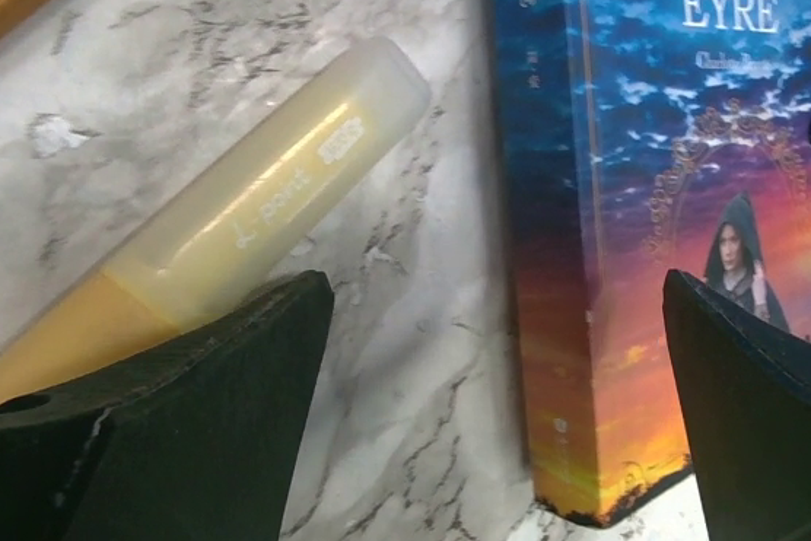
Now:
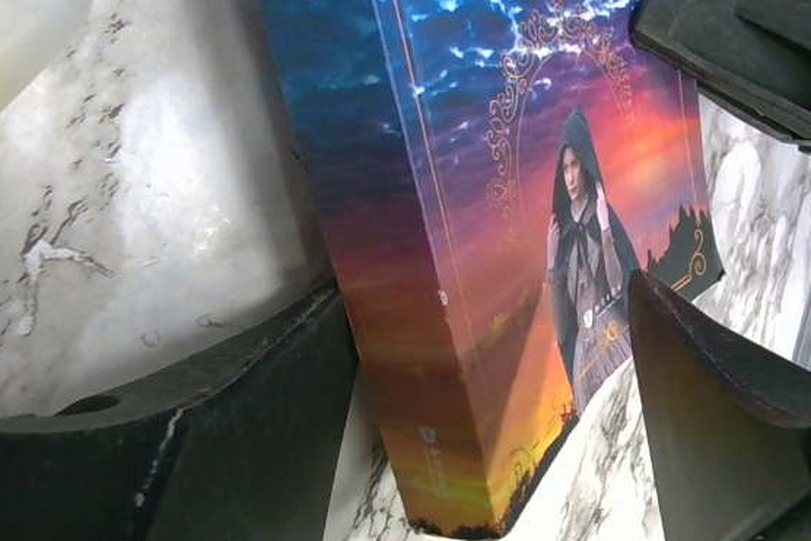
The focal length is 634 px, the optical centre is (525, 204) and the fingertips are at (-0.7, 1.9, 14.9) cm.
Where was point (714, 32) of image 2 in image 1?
out of view
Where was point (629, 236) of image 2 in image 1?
[786, 316]
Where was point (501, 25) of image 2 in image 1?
[677, 117]
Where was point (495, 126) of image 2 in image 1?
[658, 195]
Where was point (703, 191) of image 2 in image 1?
out of view
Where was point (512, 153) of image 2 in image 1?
[671, 219]
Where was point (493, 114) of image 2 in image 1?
[659, 186]
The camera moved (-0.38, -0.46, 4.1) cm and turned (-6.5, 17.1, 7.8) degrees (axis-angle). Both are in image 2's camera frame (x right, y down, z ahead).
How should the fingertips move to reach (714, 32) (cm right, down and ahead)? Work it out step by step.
Match in image 1: out of view, so can't triangulate
Depth by eye ≈ 21.3 cm
Right of the camera = (x − centre x) × depth / focal length = (714 − 525) × 21.3 / 634 = 6.3 cm
Down from the camera = (y − centre y) × depth / focal length = (32 − 204) × 21.3 / 634 = -5.8 cm
From the fingertips = (right, down, depth) − fingertips = (6.3, -5.8, 21.3) − (-0.7, 1.9, 14.9) = (7.0, -7.7, 6.4) cm
Between the fingers? no
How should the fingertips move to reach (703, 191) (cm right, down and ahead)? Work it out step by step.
Match in image 1: out of view, so can't triangulate
Depth by eye ≈ 24.4 cm
Right of the camera = (x − centre x) × depth / focal length = (703 − 525) × 24.4 / 634 = 6.9 cm
Down from the camera = (y − centre y) × depth / focal length = (191 − 204) × 24.4 / 634 = -0.5 cm
From the fingertips = (right, down, depth) − fingertips = (6.9, -0.5, 24.4) − (-0.7, 1.9, 14.9) = (7.6, -2.4, 9.5) cm
Between the fingers? no
